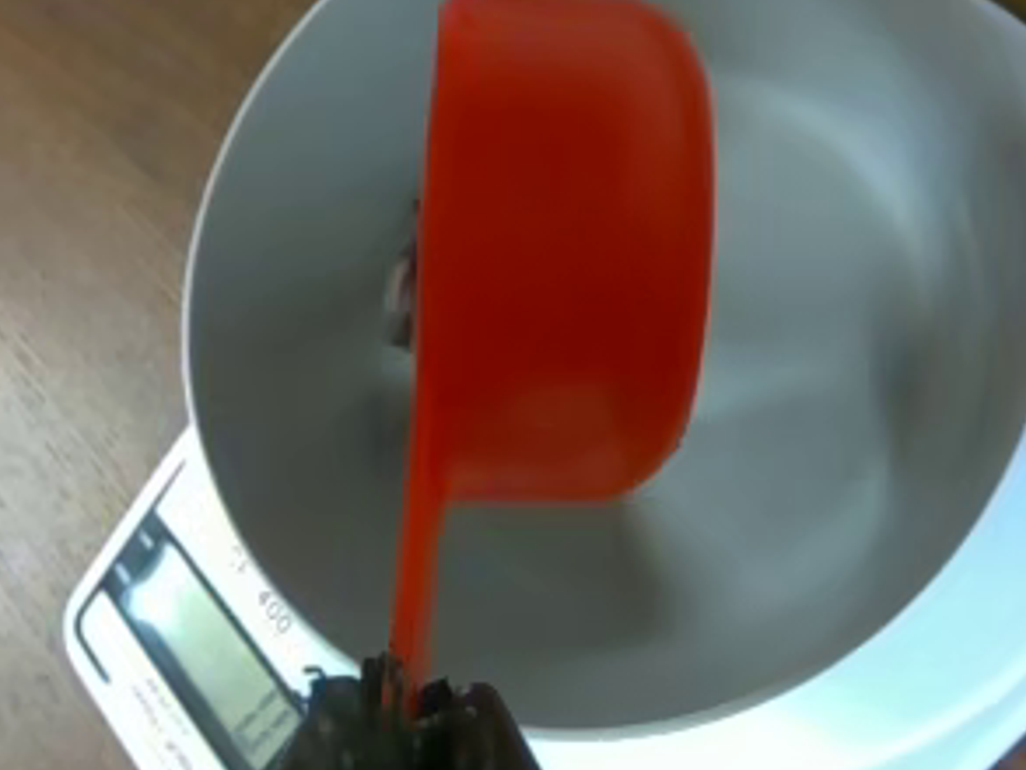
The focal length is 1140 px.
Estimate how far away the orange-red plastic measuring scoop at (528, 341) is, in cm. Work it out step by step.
Actual size ≈ 2.7 cm
Edge pixels: (415, 333), (698, 353)
Apparent size = √((698 − 415)² + (353 − 333)²) = 284 px
Depth = focal length × actual size ÷ apparent size = 1140 × 2.7 ÷ 284 = 10.8 cm
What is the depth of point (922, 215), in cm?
16.9
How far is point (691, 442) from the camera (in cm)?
18.2
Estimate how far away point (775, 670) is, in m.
0.14
